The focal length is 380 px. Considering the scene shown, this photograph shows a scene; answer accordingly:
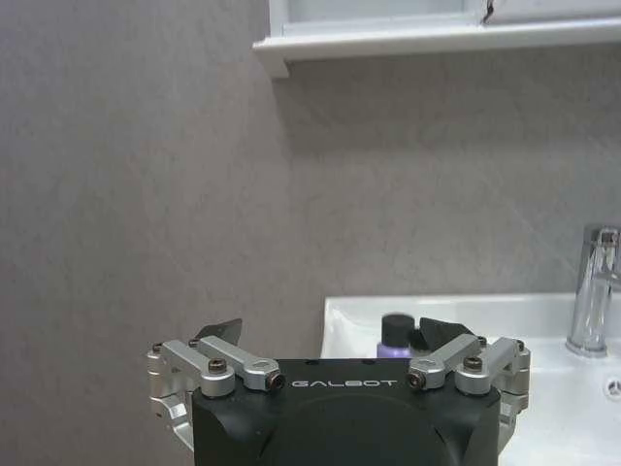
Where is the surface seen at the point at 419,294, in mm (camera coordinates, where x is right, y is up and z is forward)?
(184, -96, 653)

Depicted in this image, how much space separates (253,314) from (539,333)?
0.477 metres

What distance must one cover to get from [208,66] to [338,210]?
32.0 centimetres

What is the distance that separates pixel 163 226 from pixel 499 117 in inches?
23.14

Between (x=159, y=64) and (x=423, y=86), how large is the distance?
0.435m

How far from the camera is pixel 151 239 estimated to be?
2.221 feet

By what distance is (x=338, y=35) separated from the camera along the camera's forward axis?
1.608 ft

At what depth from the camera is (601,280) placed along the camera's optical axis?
20.95 inches

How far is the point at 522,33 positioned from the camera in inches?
18.49

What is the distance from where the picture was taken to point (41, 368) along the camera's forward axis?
73.4 cm

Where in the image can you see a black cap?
(395, 335)

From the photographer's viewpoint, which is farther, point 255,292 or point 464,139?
point 255,292

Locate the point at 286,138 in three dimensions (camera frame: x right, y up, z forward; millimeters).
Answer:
(-41, 165, 633)

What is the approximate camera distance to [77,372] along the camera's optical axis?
0.728 m

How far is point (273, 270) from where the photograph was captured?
66.8cm

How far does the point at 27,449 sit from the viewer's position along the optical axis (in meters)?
0.767
